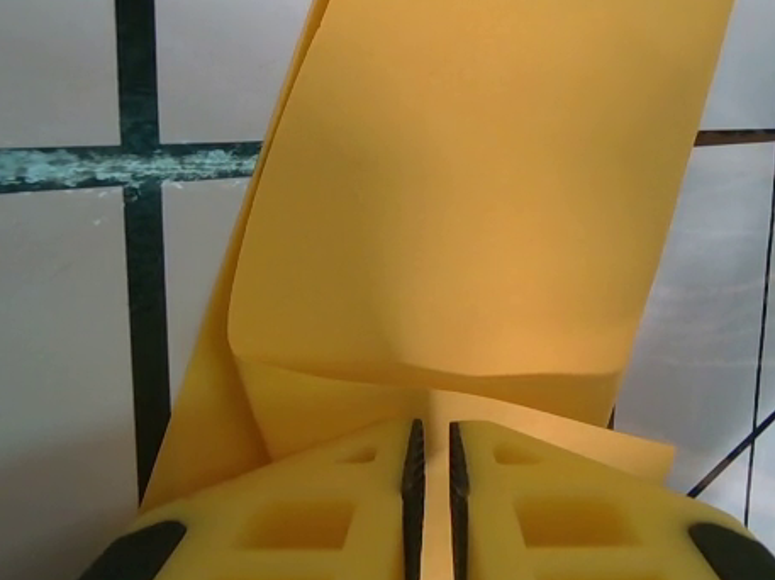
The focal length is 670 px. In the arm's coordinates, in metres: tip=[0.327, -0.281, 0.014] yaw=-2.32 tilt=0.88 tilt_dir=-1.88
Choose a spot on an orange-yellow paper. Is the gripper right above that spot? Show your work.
Orange-yellow paper: at (453, 226)
Spot straight below the gripper: (399, 433)
Error right in the image ≈ 0.011 m
Error up in the image ≈ 0.029 m
Image right, in the arm's axes = (cos(yaw), sin(yaw)) = (cos(-2.32), sin(-2.32)) = (-0.681, -0.732)
Image up, in the arm's axes = (-sin(yaw), cos(yaw)) = (0.732, -0.681)
Move = error right · image right + error up · image up = 0.011 · (-0.681, -0.732) + 0.029 · (0.732, -0.681) = (0.014, -0.028) m
Target = tip + move = (0.327, -0.281) + (0.014, -0.028) = (0.341, -0.309) m
Distance to move = √(0.014² + (-0.028)²) = 0.031 m
Lined up (within 0.02 m)? 0.031 ≥ 0.02, so no
